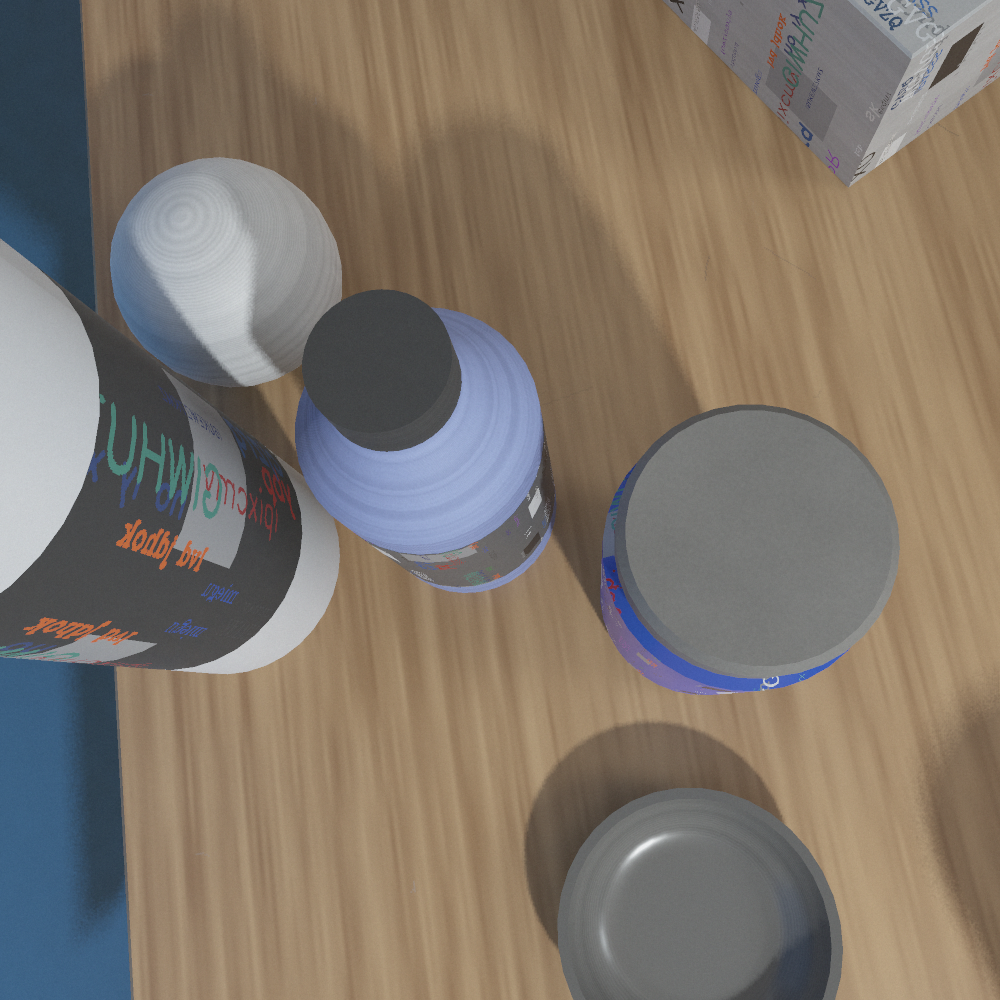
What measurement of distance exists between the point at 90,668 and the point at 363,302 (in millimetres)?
474

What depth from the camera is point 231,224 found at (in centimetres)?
25.3

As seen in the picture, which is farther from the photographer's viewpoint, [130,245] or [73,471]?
[130,245]

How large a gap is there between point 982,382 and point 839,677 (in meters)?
0.109

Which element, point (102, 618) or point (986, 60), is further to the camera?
point (986, 60)

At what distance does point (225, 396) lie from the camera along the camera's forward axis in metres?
0.317

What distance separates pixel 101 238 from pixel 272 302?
0.399ft

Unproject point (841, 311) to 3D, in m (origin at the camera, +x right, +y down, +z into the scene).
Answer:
(0.116, -0.064, 0.300)

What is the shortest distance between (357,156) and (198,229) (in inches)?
4.05

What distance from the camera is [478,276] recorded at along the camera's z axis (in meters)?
0.317

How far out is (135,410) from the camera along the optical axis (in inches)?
6.58

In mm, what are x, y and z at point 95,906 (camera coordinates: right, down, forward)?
(-239, 241, 522)

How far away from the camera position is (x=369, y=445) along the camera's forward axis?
179 mm

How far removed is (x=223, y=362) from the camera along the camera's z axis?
269 millimetres

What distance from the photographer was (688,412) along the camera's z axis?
29.8 centimetres

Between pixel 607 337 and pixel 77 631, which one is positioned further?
pixel 607 337

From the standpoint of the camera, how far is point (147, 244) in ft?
0.833
